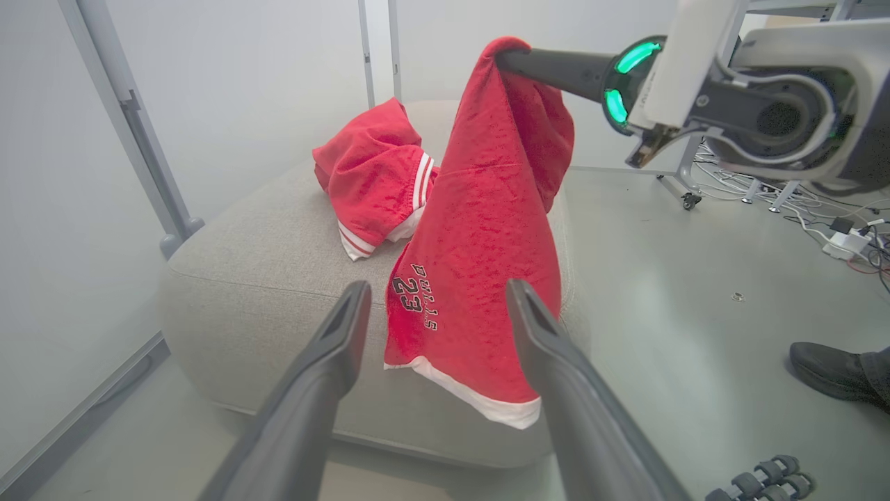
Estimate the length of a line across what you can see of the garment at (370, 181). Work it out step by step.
Real size ≈ 12.2 cm
Edge pixels: (331, 201), (427, 154)
Size in pixels = √((427 − 331)² + (201 − 154)²) = 107 px
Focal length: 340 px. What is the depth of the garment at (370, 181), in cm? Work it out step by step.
Depth = focal length × real size / size in pixels = 340 × 12.2 / 107 = 38.8 cm
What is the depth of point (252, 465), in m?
0.053
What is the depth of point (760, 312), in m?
0.806
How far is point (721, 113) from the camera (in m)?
0.154
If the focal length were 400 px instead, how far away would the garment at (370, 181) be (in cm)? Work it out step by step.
Depth = focal length × real size / size in pixels = 400 × 12.2 / 107 = 45.6 cm
